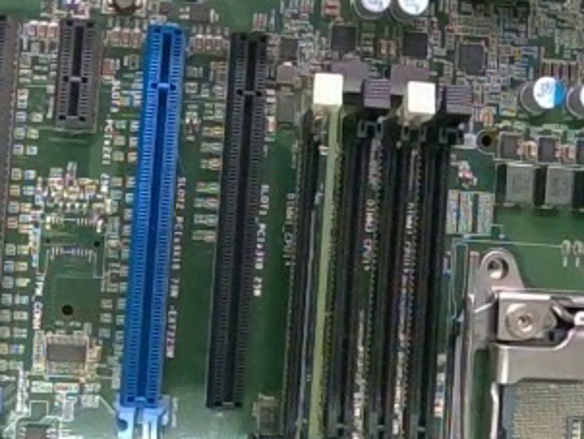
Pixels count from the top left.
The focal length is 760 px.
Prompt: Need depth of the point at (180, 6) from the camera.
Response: 0.188 m.

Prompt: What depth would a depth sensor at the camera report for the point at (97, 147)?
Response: 0.187 m.

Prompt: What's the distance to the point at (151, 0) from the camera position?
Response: 0.188 m.

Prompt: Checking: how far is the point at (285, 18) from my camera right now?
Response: 0.192 m.

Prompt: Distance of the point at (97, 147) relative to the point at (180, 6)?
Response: 0.041 m.

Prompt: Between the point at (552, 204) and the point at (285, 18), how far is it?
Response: 0.083 m.

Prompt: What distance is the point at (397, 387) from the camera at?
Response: 0.195 m.

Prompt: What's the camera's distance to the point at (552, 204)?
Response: 0.197 m.

